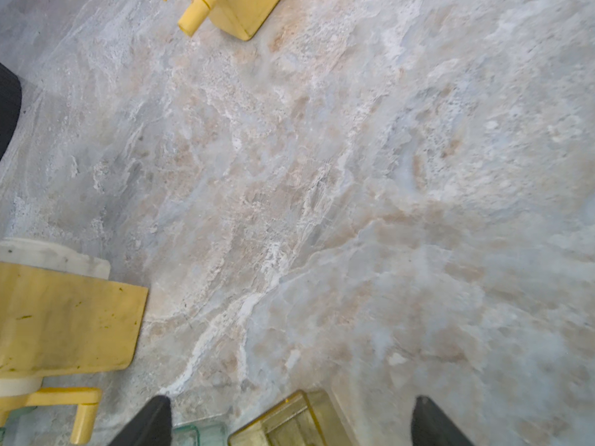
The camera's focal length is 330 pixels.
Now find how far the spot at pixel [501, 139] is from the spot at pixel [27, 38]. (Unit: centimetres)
55.3 cm.

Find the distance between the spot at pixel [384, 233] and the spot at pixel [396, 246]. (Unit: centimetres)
0.9 cm.

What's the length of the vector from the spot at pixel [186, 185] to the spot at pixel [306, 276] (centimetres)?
11.8 cm.

